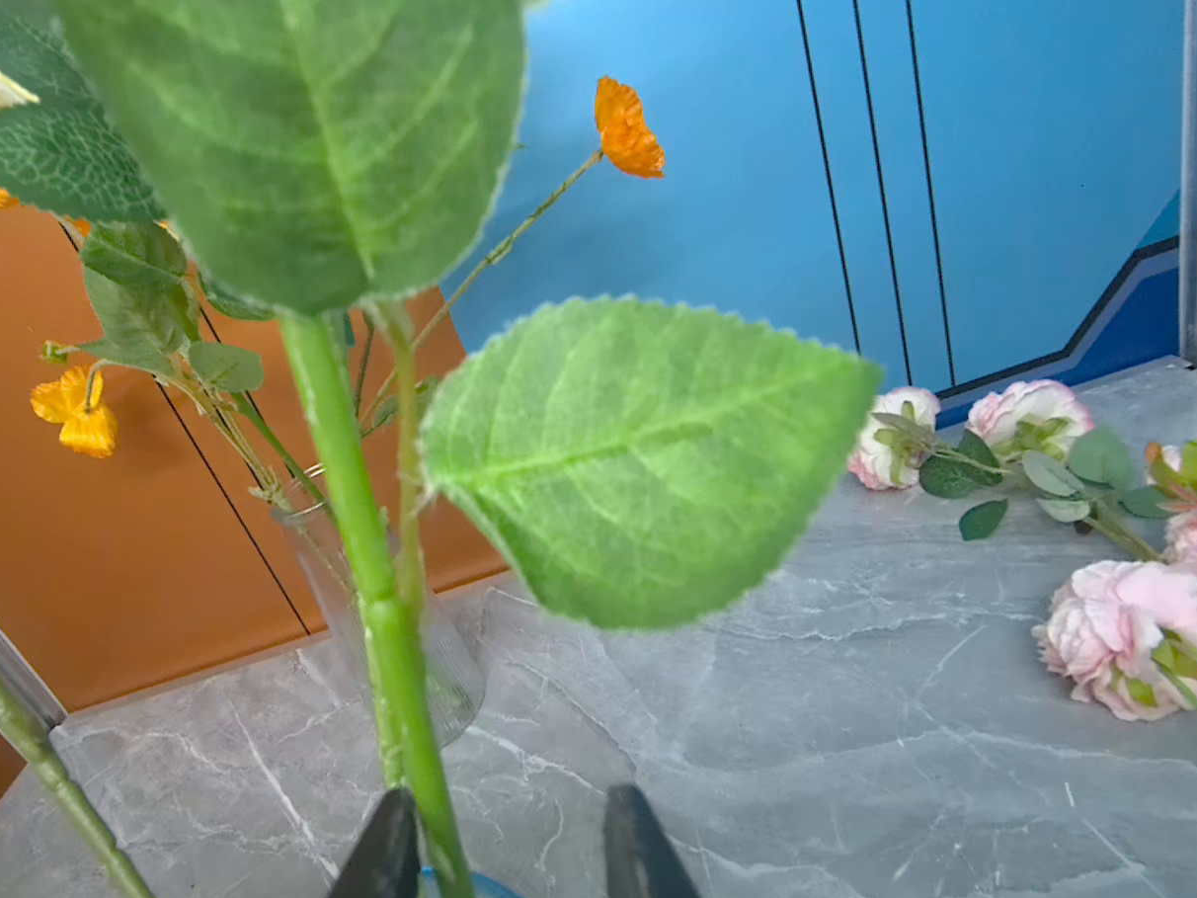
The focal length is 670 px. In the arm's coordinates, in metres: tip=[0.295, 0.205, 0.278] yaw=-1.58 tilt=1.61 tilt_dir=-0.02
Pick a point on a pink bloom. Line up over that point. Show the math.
Pink bloom: pixel (1135, 612)
Going straight down, the gripper lands at: (502, 818)
Offset right in the image ≈ 0.235 m
Offset up in the image ≈ 0.190 m
Image right, in the arm's axes = (cos(yaw), sin(yaw)) = (cos(-1.58), sin(-1.58)) = (-0.009, -1.000)
Image up, in the arm's axes = (-sin(yaw), cos(yaw)) = (1.000, -0.009)
Move = offset right × image right + offset up × image up = 0.235 × (-0.009, -1.000) + 0.190 × (1.000, -0.009) = (0.188, -0.237) m
Goal = tip + move = (0.295, 0.205) + (0.188, -0.237) = (0.483, -0.032) m
Length of the move = √(0.188² + (-0.237)²) = 0.303 m
Lined up to begin with (within 0.02 m)? 0.303 ≥ 0.02, so no
